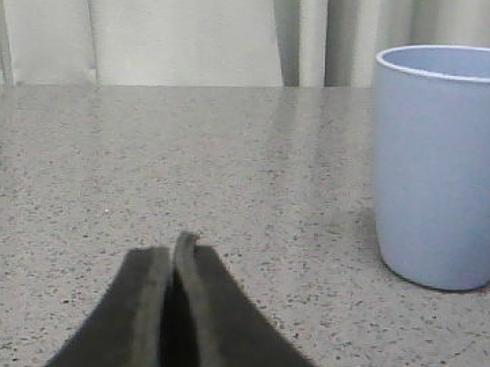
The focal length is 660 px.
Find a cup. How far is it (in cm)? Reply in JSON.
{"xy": [463, 113], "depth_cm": 27.5}
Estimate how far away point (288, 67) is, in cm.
71.2
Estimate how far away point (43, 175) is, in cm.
45.4
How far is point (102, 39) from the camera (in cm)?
69.5
